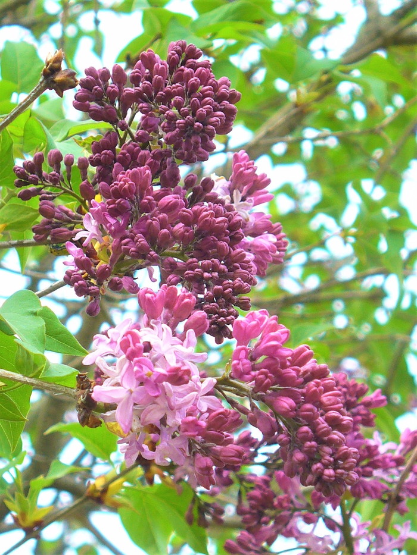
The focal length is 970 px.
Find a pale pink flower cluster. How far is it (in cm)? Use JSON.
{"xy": [164, 389], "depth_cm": 28.1}
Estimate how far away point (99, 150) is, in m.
0.324
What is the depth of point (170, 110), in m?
0.322
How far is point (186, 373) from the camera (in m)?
0.280
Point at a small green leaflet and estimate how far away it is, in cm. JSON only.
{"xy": [59, 335], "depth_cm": 31.5}
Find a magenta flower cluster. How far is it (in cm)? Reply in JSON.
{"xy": [155, 191], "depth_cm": 31.7}
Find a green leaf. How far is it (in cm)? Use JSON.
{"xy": [89, 438], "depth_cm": 40.2}
